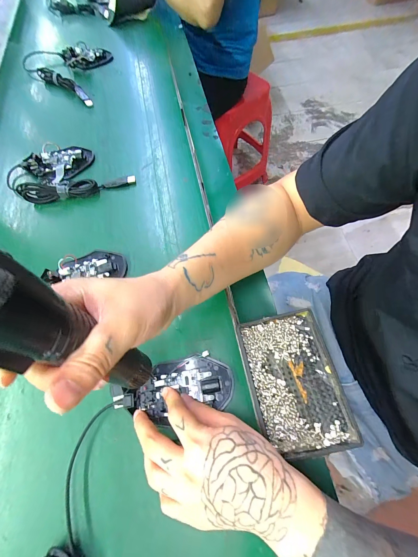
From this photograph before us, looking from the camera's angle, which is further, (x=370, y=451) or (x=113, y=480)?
(x=370, y=451)

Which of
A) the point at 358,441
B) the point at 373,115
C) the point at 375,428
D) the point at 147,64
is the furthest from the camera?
the point at 147,64

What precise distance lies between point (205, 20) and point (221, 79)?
224 millimetres

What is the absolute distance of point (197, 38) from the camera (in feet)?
2.61

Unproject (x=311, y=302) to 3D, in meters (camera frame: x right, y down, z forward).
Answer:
(0.188, 0.043, 0.448)

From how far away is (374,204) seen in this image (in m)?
0.23

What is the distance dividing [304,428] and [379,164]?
256 millimetres

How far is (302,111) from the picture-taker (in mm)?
1670

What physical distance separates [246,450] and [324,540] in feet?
0.24

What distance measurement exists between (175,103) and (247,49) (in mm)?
575

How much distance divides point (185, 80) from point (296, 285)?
503 millimetres

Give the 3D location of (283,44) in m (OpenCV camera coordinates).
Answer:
(0.583, -1.837, 1.912)

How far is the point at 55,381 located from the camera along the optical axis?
0.13 m

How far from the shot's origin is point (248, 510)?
0.601 ft

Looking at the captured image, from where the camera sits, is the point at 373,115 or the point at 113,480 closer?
the point at 373,115

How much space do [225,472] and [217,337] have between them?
0.460 feet

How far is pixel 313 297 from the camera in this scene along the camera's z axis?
0.45 m

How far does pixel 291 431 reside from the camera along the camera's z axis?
9.63 inches

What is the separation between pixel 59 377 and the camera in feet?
0.42

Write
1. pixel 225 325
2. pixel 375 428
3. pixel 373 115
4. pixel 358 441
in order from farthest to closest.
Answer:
1. pixel 375 428
2. pixel 225 325
3. pixel 358 441
4. pixel 373 115

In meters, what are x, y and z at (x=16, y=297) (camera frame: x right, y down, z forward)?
(-0.092, 0.009, 0.116)

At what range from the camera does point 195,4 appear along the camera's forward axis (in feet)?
1.95

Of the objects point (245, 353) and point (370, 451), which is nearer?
point (245, 353)
